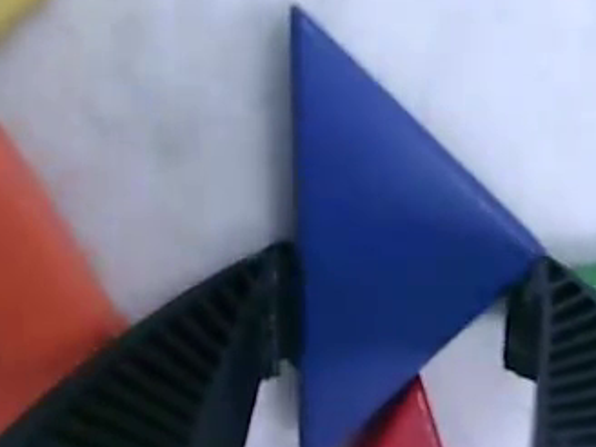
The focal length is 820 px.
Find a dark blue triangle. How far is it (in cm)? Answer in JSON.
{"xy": [406, 240], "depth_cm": 10.5}
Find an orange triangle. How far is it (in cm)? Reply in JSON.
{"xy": [19, 304], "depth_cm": 10.5}
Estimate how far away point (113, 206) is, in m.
0.107
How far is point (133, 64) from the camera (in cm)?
10.1
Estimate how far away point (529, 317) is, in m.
0.102
